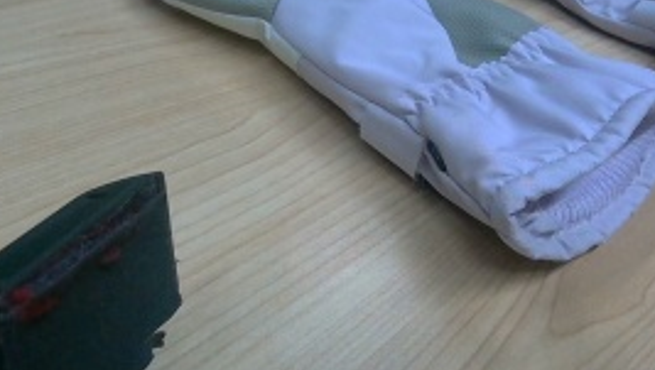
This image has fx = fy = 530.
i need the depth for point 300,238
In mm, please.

roughly 164 millimetres

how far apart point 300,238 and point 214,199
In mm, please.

roughly 32 millimetres

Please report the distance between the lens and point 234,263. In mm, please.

roughly 156 millimetres

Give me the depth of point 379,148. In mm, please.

roughly 186 millimetres

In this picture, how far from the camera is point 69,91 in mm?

roughly 213 millimetres

